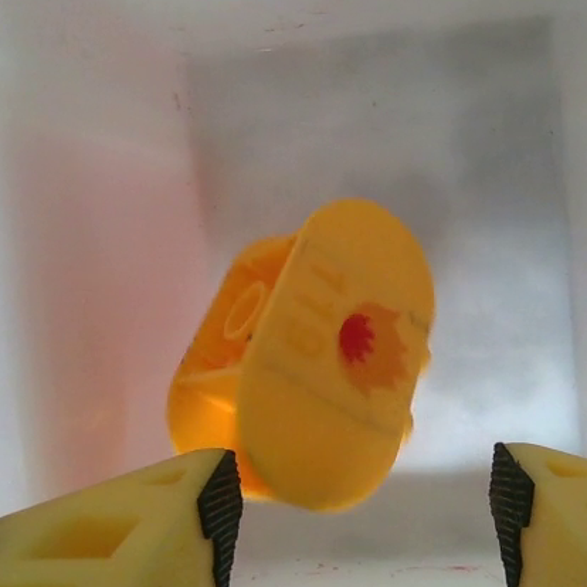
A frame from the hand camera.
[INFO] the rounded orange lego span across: 4.6 cm
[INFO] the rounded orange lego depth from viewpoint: 9.6 cm
